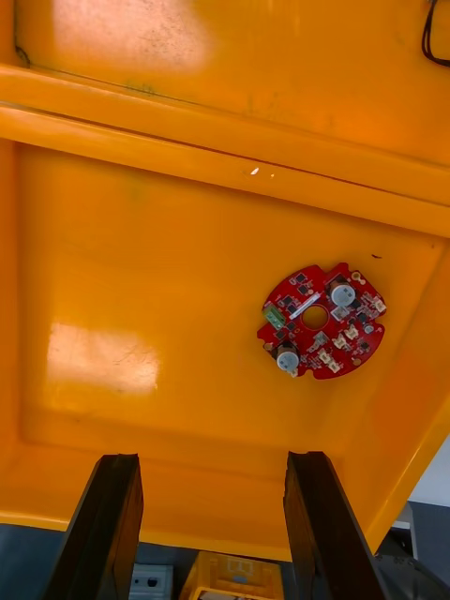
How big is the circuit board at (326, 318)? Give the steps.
True span ≈ 8.8 cm
Edge pixels: (276, 361), (369, 283)
Span in the image = √((369 − 276)² + (361 − 283)²) = 121 px
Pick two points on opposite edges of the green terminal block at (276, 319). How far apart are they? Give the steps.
True span ≈ 1.8 cm
Edge pixels: (266, 307), (283, 326)
Span in the image = √((283 − 266)² + (326 − 307)²) = 25 px
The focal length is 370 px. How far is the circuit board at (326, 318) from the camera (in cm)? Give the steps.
Depth = focal length × true span / span in the image = 370 × 8.8 / 121 = 26.9 cm
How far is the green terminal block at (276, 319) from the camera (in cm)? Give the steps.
Depth = focal length × true span / span in the image = 370 × 1.8 / 25 = 26.6 cm
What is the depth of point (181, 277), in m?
0.27
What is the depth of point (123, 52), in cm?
21.4
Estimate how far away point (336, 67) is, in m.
0.22
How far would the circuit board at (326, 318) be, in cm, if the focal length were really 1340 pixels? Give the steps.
Depth = focal length × true span / span in the image = 1340 × 8.8 / 121 = 97.5 cm
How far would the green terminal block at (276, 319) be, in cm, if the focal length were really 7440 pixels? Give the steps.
Depth = focal length × true span / span in the image = 7440 × 1.8 / 25 = 535.7 cm
